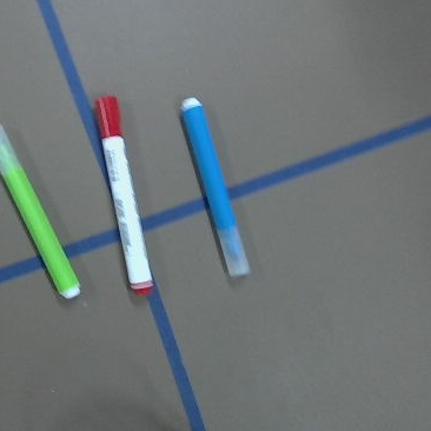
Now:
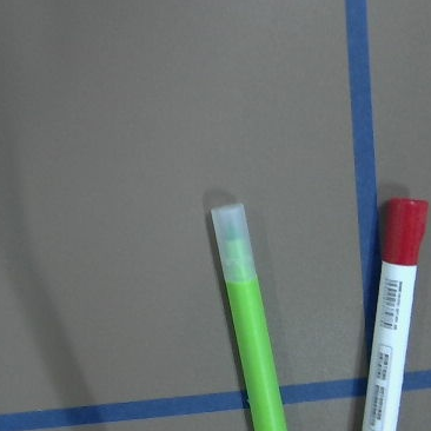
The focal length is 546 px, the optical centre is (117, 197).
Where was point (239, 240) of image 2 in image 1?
[2, 145]
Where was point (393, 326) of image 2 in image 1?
[117, 178]
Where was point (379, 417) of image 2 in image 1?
[129, 244]
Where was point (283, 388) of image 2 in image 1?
[65, 246]
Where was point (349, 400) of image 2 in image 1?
[114, 245]
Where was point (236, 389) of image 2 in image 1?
[34, 254]
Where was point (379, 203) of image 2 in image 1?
[92, 107]
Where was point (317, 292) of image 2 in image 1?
[70, 175]
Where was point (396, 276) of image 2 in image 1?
[110, 147]
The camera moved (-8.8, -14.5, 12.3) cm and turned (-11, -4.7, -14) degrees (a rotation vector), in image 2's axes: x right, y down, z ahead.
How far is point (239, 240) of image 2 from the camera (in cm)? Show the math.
Same point in image 1: (2, 145)
Lens distortion: small
Without the rotation = (2, 145) rotated by (11, 4.7, 14) degrees = (73, 16)
Disparity in y = 16 - 240 = -224 px
Pixels from centre = 16 - 197 = -181 px
Depth = (focal length * move down - pixels from centre * move ahead) / disparity = (546 * (-14.5) - (-181) * 12.3) / (-224) = (-7917 - (-2226.3)) / (-224) = -5690.7 / (-224) = 25.4 cm
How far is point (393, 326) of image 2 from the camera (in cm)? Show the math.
Same point in image 1: (117, 178)
Lens distortion: small
Without the rotation = (117, 178) rotated by (11, 4.7, 14) degrees = (180, 78)
Disparity in y = 78 - 326 = -248 px
Pixels from centre = 78 - 197 = -119 px
Depth = (focal length * move down - pixels from centre * move ahead) / disparity = (546 * (-14.5) - (-119) * 12.3) / (-248) = (-7917 - (-1463.7)) / (-248) = -6453.3 / (-248) = 26.0 cm
